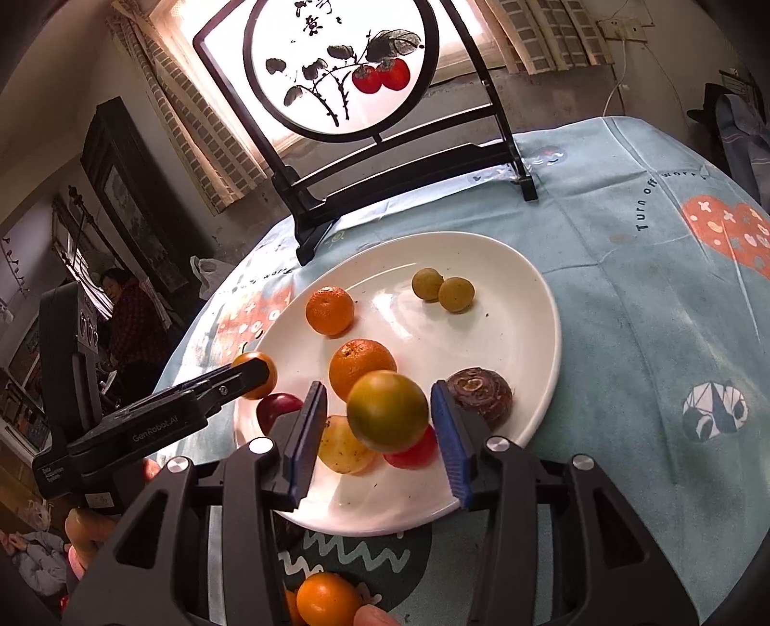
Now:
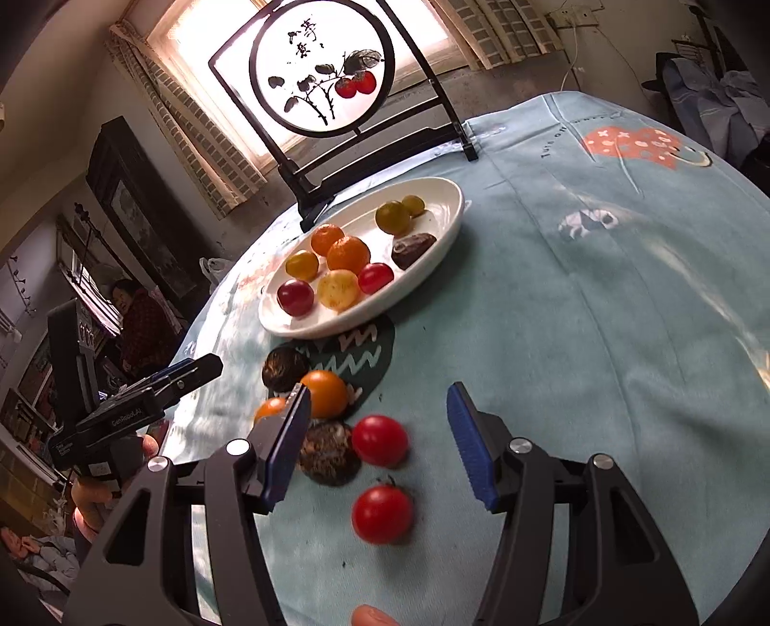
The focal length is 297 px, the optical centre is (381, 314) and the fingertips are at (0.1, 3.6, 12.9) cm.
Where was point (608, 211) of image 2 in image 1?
[740, 391]
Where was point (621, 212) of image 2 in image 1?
[751, 394]
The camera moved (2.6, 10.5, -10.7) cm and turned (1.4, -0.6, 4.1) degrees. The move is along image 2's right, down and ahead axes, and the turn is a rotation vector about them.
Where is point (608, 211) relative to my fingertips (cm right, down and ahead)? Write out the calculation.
Same point in image 1: (740, 391)
Lens distortion: too large to triangulate
Depth ≈ 16.2 cm
Right of the camera ≈ 16.9 cm
Down from the camera ≈ -7.7 cm
Offset = (right, down, depth) − fingertips = (16.9, -7.7, 16.2) − (0.1, 3.6, 12.9) = (16.8, -11.3, 3.3) cm
Between the fingers? no
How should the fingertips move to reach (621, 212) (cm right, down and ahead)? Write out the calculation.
Same point in image 1: (751, 394)
Lens distortion: too large to triangulate
Depth ≈ 15.5 cm
Right of the camera ≈ 17.7 cm
Down from the camera ≈ -7.5 cm
Offset = (right, down, depth) − fingertips = (17.7, -7.5, 15.5) − (0.1, 3.6, 12.9) = (17.6, -11.1, 2.6) cm
Between the fingers? no
